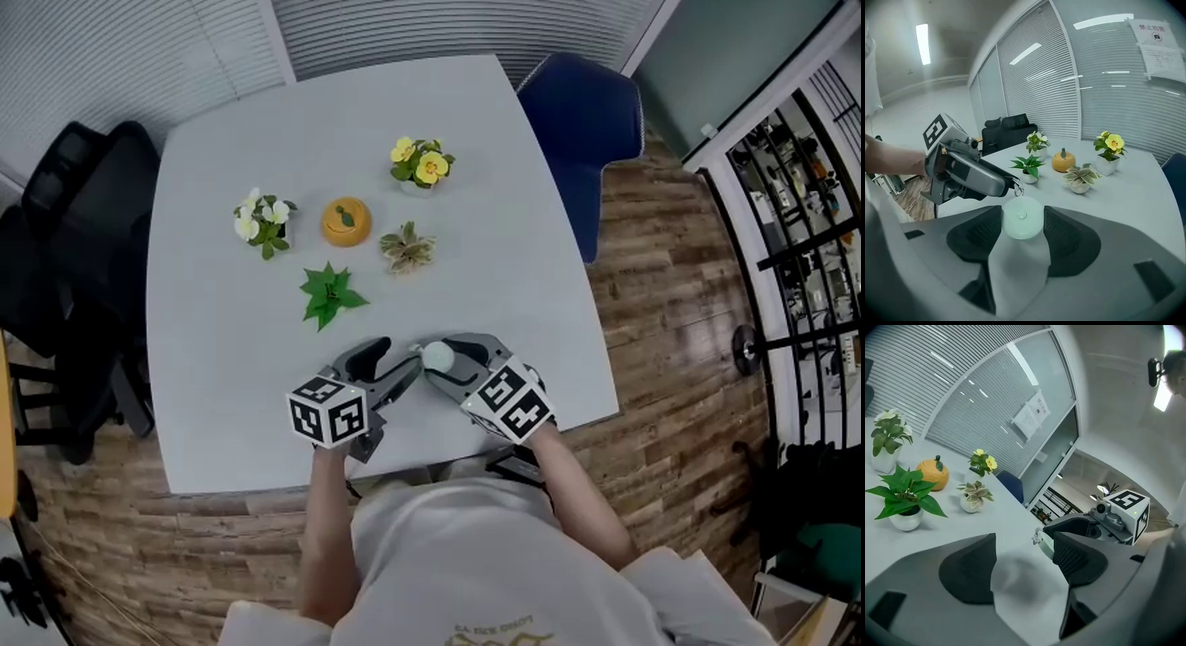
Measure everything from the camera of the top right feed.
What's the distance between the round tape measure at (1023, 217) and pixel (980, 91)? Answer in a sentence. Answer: The vector from the round tape measure at (1023, 217) to pixel (980, 91) has a length of 274.4 cm.
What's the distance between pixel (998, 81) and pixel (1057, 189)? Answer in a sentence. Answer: The vector from pixel (998, 81) to pixel (1057, 189) has a length of 183.2 cm.
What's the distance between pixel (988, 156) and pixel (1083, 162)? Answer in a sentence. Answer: The vector from pixel (988, 156) to pixel (1083, 162) has a length of 62.1 cm.
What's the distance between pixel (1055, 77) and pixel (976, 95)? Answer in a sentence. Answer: The vector from pixel (1055, 77) to pixel (976, 95) has a length of 246.9 cm.
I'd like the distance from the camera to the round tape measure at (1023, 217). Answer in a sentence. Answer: The depth of the round tape measure at (1023, 217) is 9.5 cm.
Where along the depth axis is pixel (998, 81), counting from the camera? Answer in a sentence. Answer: Along the camera's viewing axis, pixel (998, 81) is 128.3 cm out.
